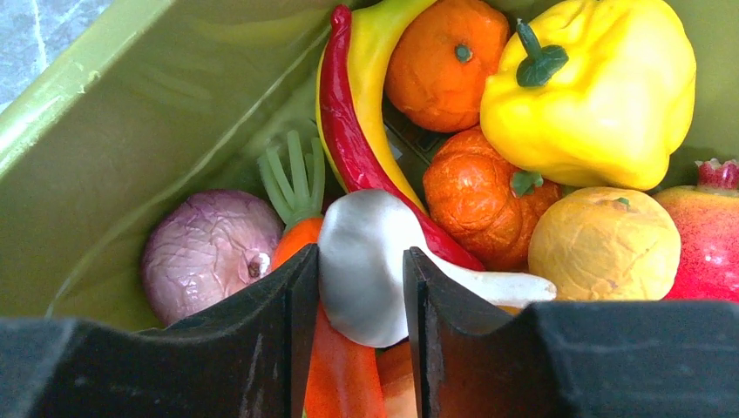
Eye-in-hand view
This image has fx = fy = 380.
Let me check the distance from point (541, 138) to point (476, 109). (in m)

Close to 0.046 m.

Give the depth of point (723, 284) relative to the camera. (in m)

Around 0.159 m.

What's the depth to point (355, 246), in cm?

13.9 cm, roughly.

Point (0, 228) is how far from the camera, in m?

Roughly 0.083 m from the viewpoint.

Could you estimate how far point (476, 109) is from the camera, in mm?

Roughly 190 mm from the viewpoint.

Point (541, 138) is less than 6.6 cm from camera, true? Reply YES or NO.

NO.

